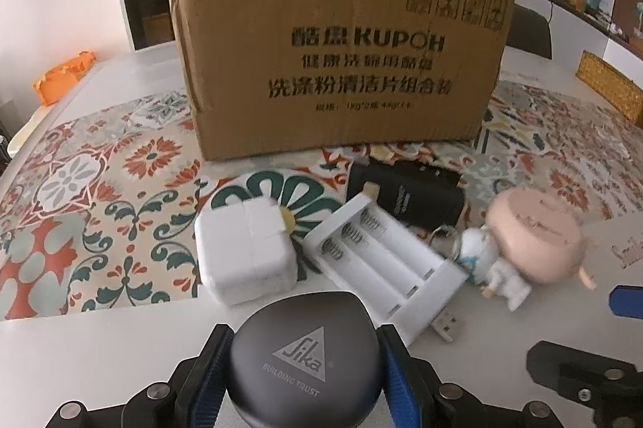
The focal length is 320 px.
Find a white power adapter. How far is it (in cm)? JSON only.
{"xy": [243, 241], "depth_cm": 14.4}
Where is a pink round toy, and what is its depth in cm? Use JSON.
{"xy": [537, 234], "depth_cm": 13.7}
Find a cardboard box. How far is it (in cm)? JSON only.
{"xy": [306, 43], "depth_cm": 16.0}
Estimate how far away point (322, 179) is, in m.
0.213
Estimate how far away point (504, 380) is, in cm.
12.7
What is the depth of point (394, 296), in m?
0.148
